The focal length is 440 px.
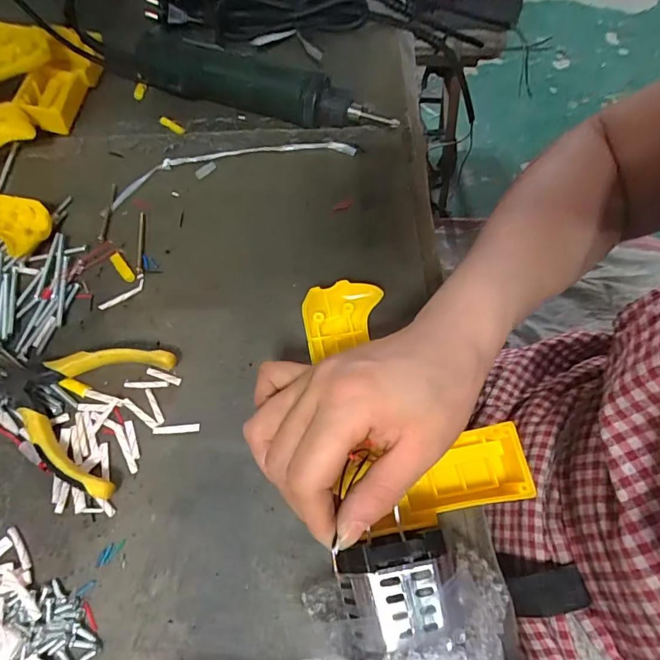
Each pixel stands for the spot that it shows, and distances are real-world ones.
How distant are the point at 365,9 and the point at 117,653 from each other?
1.957 feet

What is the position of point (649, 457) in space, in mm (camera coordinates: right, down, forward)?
(163, 66, 236)

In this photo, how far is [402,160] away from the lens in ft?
1.339

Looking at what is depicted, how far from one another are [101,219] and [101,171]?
0.186 ft

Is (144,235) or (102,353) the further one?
(144,235)

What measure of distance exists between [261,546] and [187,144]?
0.347 metres

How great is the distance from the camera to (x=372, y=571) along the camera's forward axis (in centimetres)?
19.8

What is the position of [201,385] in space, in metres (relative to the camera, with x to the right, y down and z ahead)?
(-0.089, 0.038, 0.291)

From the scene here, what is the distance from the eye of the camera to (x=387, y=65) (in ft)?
1.760

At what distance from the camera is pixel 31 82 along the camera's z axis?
1.284 feet

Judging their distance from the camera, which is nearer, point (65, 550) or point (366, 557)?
point (366, 557)

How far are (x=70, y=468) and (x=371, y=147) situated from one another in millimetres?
351

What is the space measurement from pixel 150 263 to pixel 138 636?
252mm

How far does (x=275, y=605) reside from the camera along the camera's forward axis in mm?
232

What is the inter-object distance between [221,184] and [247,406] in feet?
0.666

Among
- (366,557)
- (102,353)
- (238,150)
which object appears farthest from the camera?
(238,150)

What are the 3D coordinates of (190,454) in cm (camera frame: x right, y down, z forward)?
(-9.0, 8.0, 26.8)

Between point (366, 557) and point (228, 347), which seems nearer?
point (366, 557)

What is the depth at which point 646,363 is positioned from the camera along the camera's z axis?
0.222 metres

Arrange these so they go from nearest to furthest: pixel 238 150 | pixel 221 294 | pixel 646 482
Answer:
pixel 646 482, pixel 221 294, pixel 238 150

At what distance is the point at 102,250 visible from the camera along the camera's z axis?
0.341m

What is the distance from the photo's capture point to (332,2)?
47.4 cm

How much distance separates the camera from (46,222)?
0.336 metres
